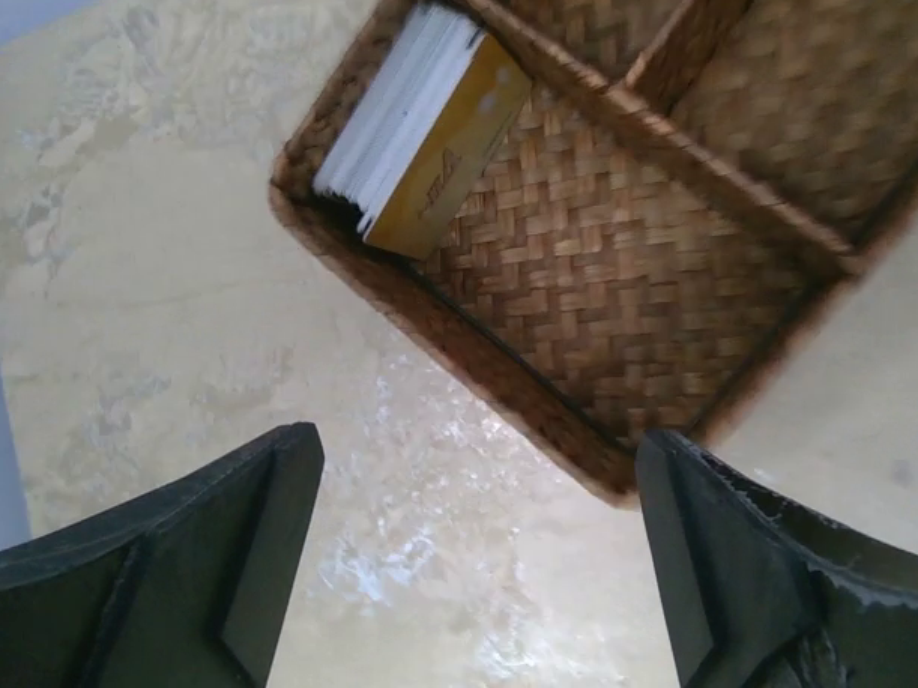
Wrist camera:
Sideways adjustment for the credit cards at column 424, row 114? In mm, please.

left by 27 mm

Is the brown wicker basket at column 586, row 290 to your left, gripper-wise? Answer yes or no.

no

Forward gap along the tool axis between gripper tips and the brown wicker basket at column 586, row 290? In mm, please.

130 mm

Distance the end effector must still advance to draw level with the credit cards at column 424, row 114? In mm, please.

153 mm

